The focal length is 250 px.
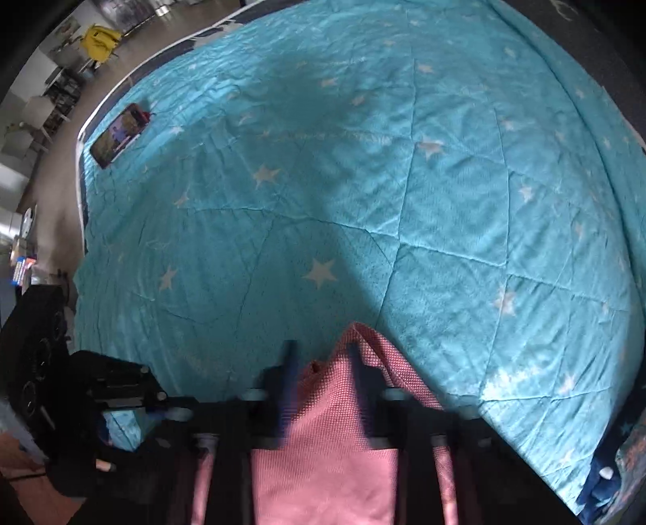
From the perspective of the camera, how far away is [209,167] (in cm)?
22.7

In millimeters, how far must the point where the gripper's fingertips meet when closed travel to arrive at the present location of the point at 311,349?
41

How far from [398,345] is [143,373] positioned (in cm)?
20.1

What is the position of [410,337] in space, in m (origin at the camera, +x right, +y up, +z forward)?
(0.058, -0.037, 0.161)

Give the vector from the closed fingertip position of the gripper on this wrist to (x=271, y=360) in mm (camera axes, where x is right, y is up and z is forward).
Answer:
(-39, -19, 41)

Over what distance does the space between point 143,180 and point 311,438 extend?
0.371 m

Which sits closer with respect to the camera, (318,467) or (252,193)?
(318,467)

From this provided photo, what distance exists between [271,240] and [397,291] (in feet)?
0.319

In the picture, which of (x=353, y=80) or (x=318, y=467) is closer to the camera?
(x=318, y=467)

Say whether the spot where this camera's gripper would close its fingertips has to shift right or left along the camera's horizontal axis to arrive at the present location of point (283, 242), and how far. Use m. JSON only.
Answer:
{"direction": "left", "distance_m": 0.031}

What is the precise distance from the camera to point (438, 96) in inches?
6.76

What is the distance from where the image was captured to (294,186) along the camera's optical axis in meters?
0.183

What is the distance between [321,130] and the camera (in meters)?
0.192

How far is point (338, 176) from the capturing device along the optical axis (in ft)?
0.580

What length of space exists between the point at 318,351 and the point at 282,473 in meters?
0.105

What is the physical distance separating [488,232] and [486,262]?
0.080ft

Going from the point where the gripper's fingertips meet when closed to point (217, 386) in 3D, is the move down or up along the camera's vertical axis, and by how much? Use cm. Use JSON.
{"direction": "down", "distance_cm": 4.6}

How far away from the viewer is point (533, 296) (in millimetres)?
152

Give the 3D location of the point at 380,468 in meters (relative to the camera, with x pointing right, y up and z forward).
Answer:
(0.042, -0.139, 0.146)

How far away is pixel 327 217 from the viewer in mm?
174

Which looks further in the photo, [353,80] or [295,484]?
[353,80]

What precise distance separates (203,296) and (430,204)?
190 millimetres

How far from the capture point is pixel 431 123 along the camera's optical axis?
6.68 inches

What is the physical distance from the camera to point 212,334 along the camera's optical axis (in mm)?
179

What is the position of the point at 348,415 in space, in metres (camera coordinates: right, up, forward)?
(0.016, -0.088, 0.149)
